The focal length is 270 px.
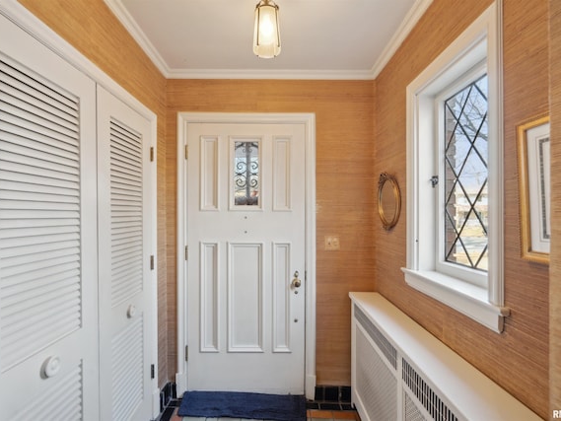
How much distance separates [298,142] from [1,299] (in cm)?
174

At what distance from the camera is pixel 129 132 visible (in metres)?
1.47

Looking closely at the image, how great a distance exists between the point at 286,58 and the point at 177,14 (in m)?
0.70

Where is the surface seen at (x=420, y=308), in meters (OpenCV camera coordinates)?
(0.70, 0.49, 1.41)

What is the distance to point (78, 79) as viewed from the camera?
106cm

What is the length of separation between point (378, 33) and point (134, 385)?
2.44 m

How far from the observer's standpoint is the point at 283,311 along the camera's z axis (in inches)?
80.1

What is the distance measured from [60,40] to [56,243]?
0.73 metres

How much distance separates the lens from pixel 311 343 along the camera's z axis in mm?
2013

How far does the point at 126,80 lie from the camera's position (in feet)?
4.74

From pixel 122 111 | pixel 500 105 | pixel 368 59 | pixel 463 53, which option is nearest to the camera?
pixel 500 105

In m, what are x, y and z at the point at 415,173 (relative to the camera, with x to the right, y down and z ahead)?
(0.71, -0.20, 1.48)

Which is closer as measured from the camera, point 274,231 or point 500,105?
point 500,105

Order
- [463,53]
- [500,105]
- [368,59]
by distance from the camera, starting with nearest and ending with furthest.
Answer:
[500,105]
[463,53]
[368,59]

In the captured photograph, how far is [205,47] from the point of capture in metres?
1.69

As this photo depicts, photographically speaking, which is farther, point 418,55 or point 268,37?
point 418,55

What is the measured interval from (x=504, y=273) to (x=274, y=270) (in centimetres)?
137

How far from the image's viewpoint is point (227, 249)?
2.01 meters

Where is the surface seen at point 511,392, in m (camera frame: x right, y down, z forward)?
(0.73, 0.58, 0.90)

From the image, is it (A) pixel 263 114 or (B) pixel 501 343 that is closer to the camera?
(B) pixel 501 343

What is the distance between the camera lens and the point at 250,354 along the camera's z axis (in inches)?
79.7

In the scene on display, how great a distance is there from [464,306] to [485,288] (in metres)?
0.16

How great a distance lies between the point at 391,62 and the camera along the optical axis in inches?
68.8
